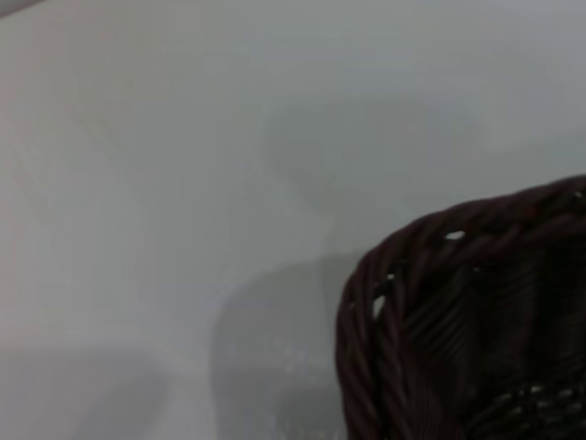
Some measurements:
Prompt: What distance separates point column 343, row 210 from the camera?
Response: approximately 10.8 inches

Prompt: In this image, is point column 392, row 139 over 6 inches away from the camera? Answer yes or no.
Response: yes

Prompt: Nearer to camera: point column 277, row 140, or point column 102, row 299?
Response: point column 102, row 299

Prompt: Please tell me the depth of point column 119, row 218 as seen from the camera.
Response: approximately 10.4 inches

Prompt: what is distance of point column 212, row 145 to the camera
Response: approximately 11.2 inches

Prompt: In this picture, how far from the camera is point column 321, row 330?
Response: approximately 9.9 inches

